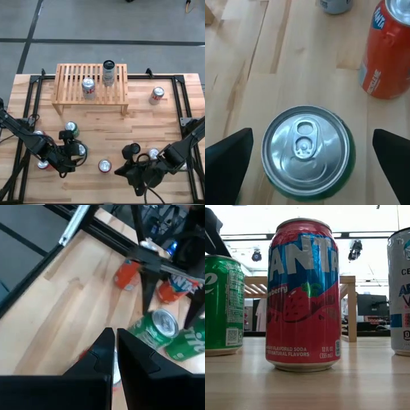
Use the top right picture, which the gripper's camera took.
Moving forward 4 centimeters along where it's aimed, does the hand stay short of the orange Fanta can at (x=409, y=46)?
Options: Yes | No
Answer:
Yes
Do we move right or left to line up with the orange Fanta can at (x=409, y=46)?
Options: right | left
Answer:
right
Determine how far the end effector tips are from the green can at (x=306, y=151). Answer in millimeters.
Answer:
10 millimeters.
